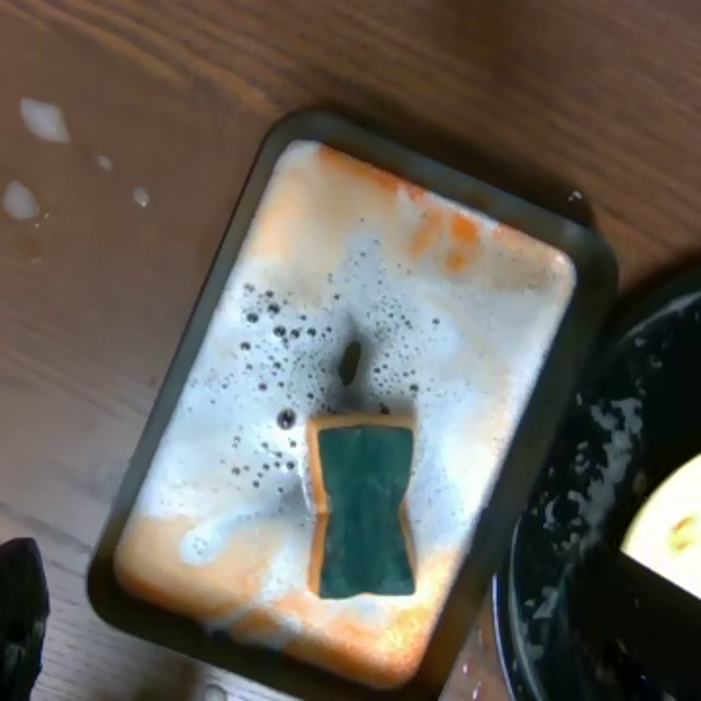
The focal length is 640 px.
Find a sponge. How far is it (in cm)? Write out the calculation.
Location: (357, 444)
Endpoints: (360, 415), (363, 592)
Size in pixels = √((363 − 360)² + (592 − 415)²) = 177 px
True size ≈ 9.1 cm
Depth = focal length × true size / size in pixels = 640 × 9.1 / 177 = 32.9 cm
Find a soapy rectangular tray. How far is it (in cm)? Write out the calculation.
Location: (154, 624)
Endpoints: (182, 341), (530, 486)
Size in pixels = √((530 − 182)² + (486 − 341)²) = 377 px
True size ≈ 20.2 cm
Depth = focal length × true size / size in pixels = 640 × 20.2 / 377 = 34.3 cm
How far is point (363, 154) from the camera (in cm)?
33.5
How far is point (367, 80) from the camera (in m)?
0.34
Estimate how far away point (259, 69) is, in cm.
34.0
